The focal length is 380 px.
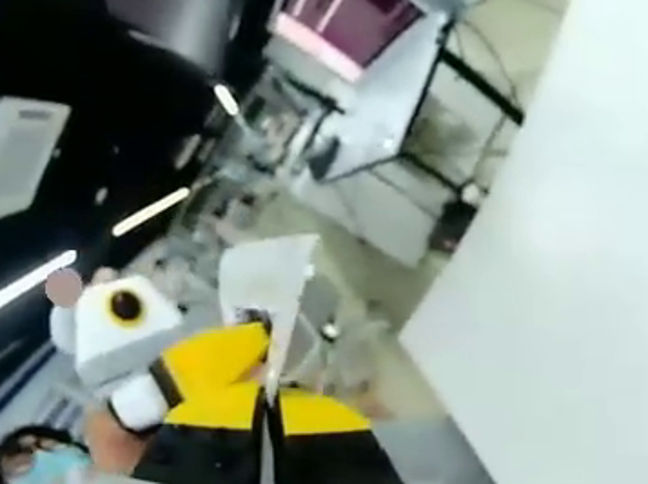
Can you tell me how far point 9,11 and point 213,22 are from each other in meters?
1.951

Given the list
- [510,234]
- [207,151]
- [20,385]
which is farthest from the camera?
[207,151]

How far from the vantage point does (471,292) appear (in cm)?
38.1

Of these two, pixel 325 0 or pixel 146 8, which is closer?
pixel 325 0

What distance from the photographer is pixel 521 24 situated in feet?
6.386

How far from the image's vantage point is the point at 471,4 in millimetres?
2669

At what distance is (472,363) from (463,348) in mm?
24

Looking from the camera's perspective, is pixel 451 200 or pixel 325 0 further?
pixel 451 200

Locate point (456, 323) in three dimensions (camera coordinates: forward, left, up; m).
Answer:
(0.376, -0.138, -0.085)

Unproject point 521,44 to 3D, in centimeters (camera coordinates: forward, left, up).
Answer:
(186.6, -123.8, 112.5)

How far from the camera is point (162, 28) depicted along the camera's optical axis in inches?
28.27

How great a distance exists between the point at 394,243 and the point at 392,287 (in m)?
0.288

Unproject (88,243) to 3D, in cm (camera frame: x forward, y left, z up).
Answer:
(421.1, 295.6, -7.0)

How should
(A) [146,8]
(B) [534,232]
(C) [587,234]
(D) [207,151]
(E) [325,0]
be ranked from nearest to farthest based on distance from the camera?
1. (C) [587,234]
2. (B) [534,232]
3. (E) [325,0]
4. (A) [146,8]
5. (D) [207,151]

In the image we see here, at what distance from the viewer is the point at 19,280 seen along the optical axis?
2.968m

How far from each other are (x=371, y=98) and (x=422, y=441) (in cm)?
53.1

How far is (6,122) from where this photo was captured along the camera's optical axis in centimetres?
159.0

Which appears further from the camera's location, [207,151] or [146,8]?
[207,151]

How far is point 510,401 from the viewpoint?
25.7 cm

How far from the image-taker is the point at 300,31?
685 mm

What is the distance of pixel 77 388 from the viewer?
13.177ft

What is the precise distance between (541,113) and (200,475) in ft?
1.591
